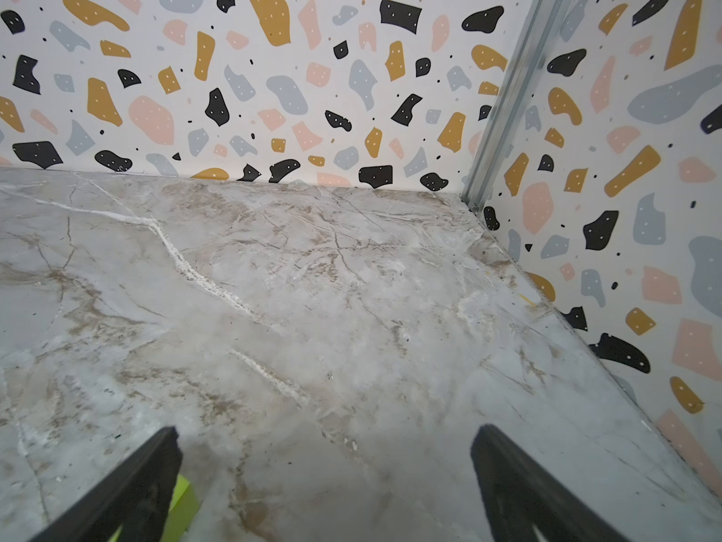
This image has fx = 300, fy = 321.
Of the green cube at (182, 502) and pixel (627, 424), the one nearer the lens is the green cube at (182, 502).
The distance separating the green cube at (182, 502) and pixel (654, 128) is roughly 45 cm.
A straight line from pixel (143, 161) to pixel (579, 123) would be 57 cm long.
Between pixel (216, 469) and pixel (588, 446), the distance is 23 cm.
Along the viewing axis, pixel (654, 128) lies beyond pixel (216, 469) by 15 cm.
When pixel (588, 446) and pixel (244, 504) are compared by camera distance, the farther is pixel (588, 446).
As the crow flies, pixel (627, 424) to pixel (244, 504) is 26 cm.
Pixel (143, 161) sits 42 cm from the camera.
